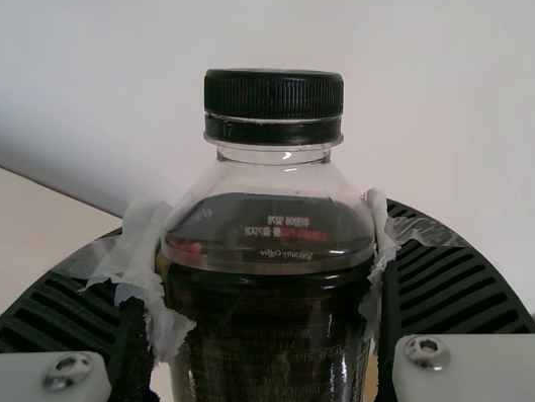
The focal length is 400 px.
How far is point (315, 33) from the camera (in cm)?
47.9
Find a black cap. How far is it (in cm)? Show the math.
Position in the image: (300, 98)
Edge pixels: (272, 144), (274, 70)
Size in pixels = √((274 − 272)² + (144 − 70)²) = 74 px
Real size ≈ 1.7 cm
Depth = focal length × real size / size in pixels = 400 × 1.7 / 74 = 9.2 cm
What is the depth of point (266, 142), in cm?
9.6
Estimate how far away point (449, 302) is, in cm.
8.3
